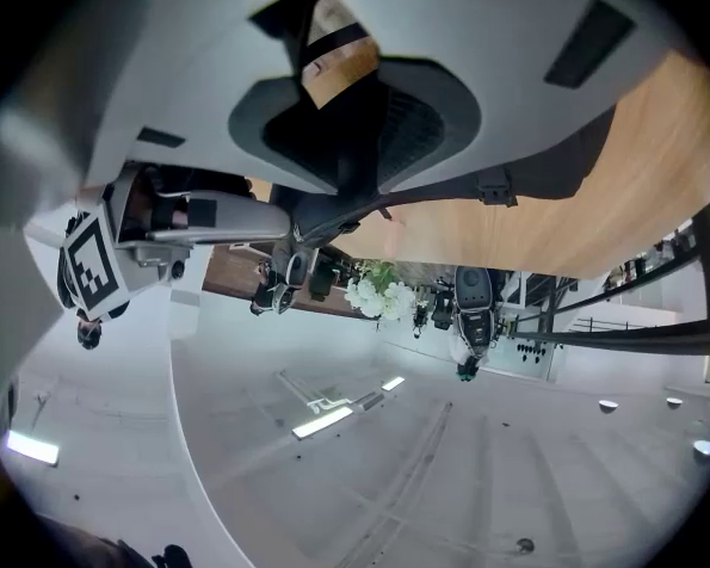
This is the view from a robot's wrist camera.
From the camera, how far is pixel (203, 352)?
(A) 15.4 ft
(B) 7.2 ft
(B)

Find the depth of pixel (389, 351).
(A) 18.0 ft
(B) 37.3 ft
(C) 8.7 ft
(A)

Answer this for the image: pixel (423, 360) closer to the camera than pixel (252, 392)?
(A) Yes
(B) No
(B)

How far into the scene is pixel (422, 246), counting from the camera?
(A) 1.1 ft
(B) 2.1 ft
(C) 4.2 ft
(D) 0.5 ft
(B)

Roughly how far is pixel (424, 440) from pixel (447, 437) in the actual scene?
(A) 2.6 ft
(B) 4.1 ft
(A)

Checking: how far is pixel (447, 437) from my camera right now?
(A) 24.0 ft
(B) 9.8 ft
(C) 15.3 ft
(B)

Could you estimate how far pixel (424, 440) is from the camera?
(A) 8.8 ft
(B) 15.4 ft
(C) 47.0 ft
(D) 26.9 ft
(A)

